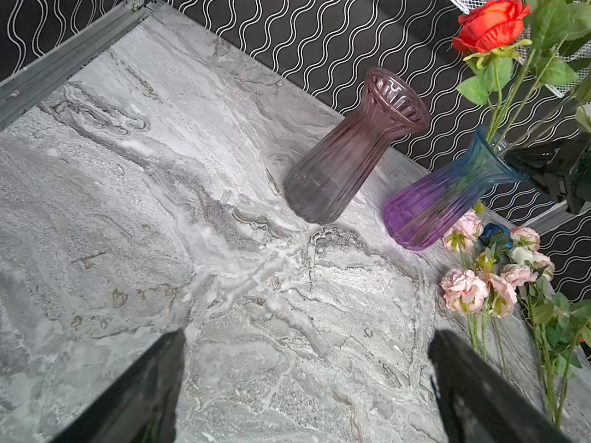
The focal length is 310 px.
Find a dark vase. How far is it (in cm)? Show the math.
Location: (325, 180)
Endpoints: (304, 219), (408, 86)
Span in the image = sqrt((408 - 304)^2 + (219 - 86)^2) = 169 px
Physical span ≈ 22.6 cm
Distance from the camera = focal length * physical span / span in the image = 310 * 22.6 / 169 = 41.5 cm
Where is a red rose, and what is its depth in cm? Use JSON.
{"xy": [494, 24], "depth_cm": 36.8}
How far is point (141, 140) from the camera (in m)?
0.405
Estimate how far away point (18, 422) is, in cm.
21.3
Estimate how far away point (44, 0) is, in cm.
39.7
